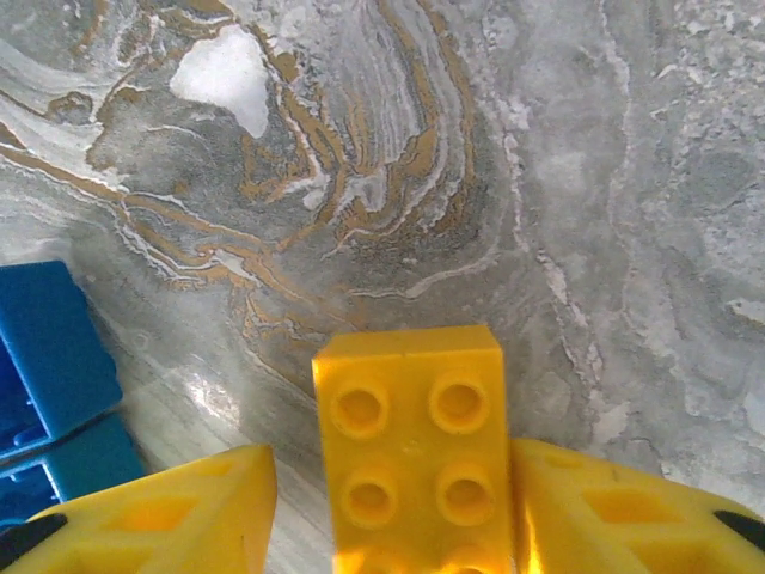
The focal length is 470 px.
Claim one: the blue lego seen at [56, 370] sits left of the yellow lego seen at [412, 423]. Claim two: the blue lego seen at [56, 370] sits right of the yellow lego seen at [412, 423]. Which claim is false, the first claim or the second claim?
The second claim.

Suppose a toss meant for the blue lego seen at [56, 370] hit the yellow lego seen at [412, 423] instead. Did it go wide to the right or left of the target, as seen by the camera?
Right.

